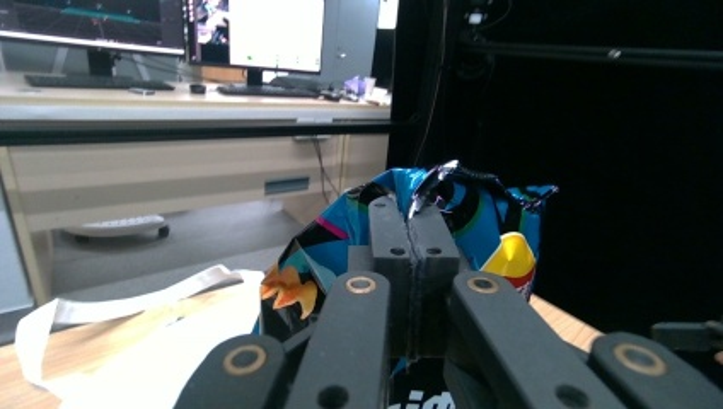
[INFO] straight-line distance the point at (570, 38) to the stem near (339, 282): not in this picture
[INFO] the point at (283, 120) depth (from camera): 1.38 m
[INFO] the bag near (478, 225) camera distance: 0.12 m
